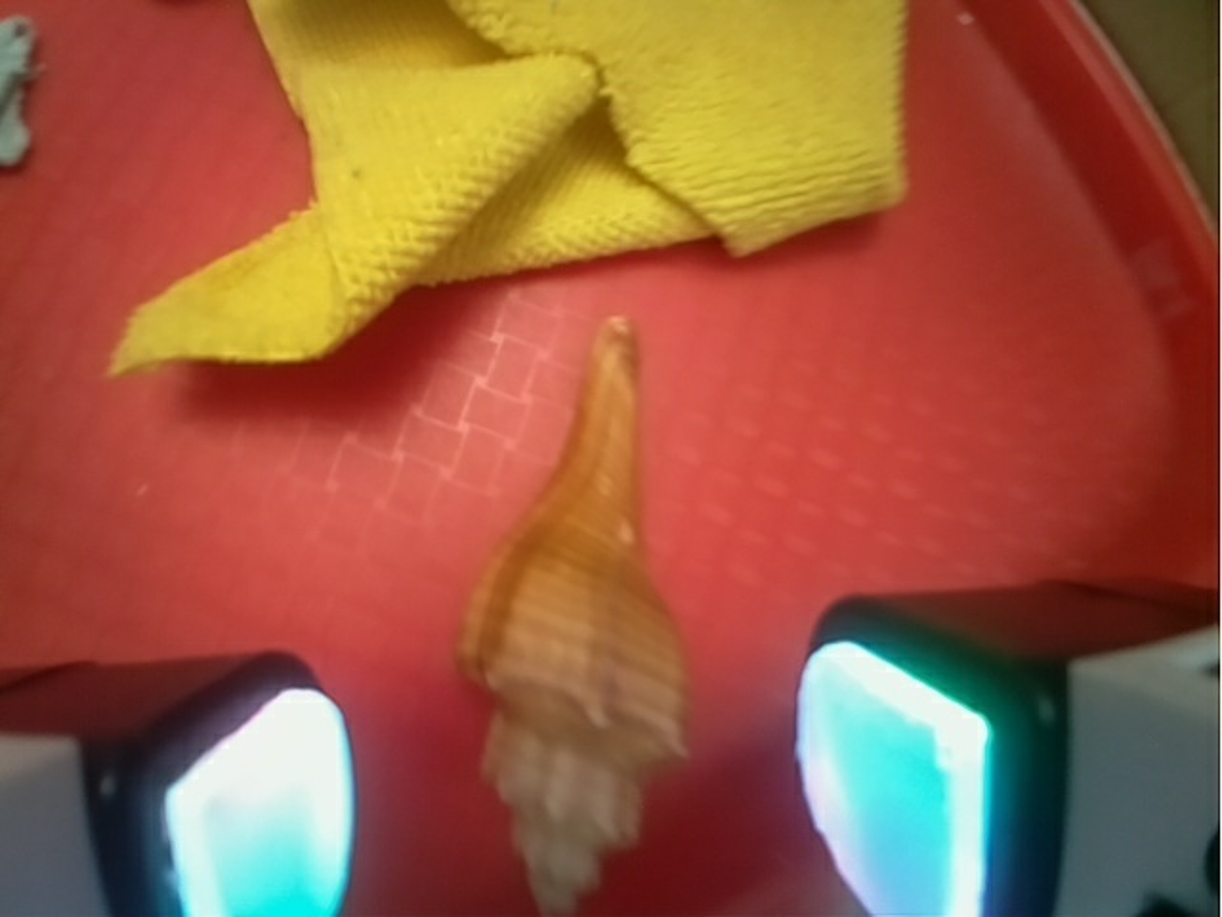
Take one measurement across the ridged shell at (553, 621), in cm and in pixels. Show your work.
True size ≈ 2.9 cm
Endpoints: (460, 636), (666, 605)
Apparent size = √((666 - 460)² + (636 - 605)²) = 208 px
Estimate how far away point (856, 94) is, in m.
0.113
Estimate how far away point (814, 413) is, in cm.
11.5
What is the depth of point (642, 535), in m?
0.108
